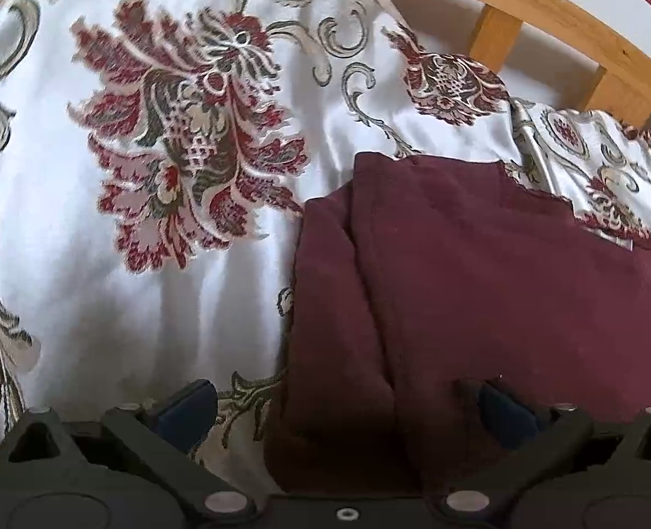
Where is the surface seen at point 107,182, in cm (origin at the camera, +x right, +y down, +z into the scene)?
(-9.7, -3.7, 16.2)

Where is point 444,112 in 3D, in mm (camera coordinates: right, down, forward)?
(112, -147, 367)

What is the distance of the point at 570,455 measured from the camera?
6.9 cm

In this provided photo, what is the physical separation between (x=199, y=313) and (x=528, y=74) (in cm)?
49.8

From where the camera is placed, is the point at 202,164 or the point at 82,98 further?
the point at 202,164

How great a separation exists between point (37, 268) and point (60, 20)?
0.13m

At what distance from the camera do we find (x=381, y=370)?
153 millimetres

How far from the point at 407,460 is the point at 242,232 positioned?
0.451ft

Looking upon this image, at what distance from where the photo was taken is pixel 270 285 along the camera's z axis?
200 millimetres

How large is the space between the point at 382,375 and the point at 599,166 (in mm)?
393

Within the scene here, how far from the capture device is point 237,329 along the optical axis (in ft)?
0.60

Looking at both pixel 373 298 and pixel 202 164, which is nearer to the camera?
pixel 373 298

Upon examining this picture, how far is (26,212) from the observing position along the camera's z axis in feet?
0.43

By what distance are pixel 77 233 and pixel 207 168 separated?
0.08 metres

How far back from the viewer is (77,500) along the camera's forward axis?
0.171 feet

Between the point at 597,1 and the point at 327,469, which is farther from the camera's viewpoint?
the point at 597,1

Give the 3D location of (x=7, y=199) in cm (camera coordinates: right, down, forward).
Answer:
(-12.7, -2.7, 12.7)

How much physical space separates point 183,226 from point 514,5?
43.6 centimetres

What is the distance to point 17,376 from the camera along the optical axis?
0.11m

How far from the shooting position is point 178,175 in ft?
0.63

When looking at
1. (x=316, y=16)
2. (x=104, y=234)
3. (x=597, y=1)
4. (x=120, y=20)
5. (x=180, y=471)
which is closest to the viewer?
(x=180, y=471)

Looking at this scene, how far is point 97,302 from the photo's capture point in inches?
5.69

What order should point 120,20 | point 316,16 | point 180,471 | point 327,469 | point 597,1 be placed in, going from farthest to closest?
point 597,1, point 316,16, point 120,20, point 327,469, point 180,471
